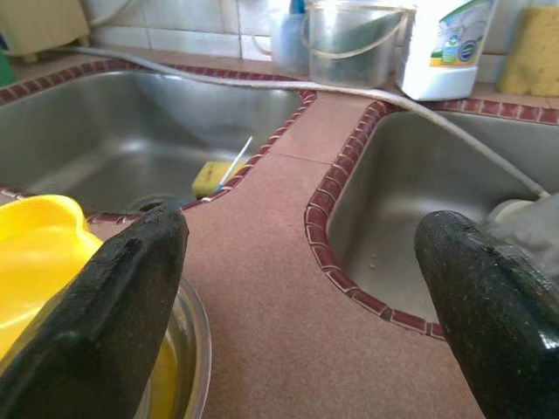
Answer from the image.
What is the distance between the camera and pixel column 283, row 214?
~24.9 cm
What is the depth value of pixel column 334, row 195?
~27.7 cm
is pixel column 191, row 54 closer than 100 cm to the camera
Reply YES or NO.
YES
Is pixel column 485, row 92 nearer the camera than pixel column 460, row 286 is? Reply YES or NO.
NO
